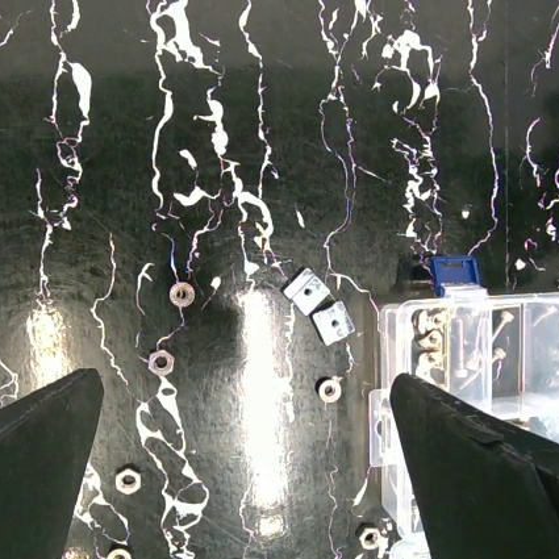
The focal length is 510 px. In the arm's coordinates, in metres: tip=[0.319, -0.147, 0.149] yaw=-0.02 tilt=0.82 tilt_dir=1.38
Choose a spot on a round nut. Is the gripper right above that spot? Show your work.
Round nut: pixel (126, 480)
Going straight down, the gripper lands at: (202, 339)
Offset right in the picture: about -0.040 m
Offset up in the picture: about -0.079 m
Picture right, in the arm's axes = (cos(yaw), sin(yaw)) = (cos(-0.02), sin(-0.02)) = (1.000, -0.020)
Picture up, in the arm's axes = (-sin(yaw), cos(yaw)) = (0.020, 1.000)
Move = offset right * picture right + offset up * picture up = -0.040 * (1.000, -0.020) + (-0.079) * (0.020, 1.000) = (-0.042, -0.078) m
Target = tip + move = (0.319, -0.147) + (-0.042, -0.078) = (0.277, -0.225) m
Length of the move = sqrt((-0.042)^2 + (-0.078)^2) = 0.089 m
Lined up (within 0.02 m)? 0.089 >= 0.02, so no
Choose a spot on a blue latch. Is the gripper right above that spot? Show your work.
Blue latch: pixel (451, 270)
Going straight down, the gripper lands at: (202, 339)
Offset right in the picture: about 0.138 m
Offset up in the picture: about 0.041 m
Picture right, in the arm's axes = (cos(yaw), sin(yaw)) = (cos(-0.02), sin(-0.02)) = (1.000, -0.020)
Picture up, in the arm's axes = (-sin(yaw), cos(yaw)) = (0.020, 1.000)
Move = offset right * picture right + offset up * picture up = 0.138 * (1.000, -0.020) + 0.041 * (0.020, 1.000) = (0.139, 0.038) m
Target = tip + move = (0.319, -0.147) + (0.139, 0.038) = (0.458, -0.109) m
Length of the move = sqrt(0.139^2 + 0.038^2) = 0.144 m
Lined up (within 0.02 m)? 0.144 >= 0.02, so no
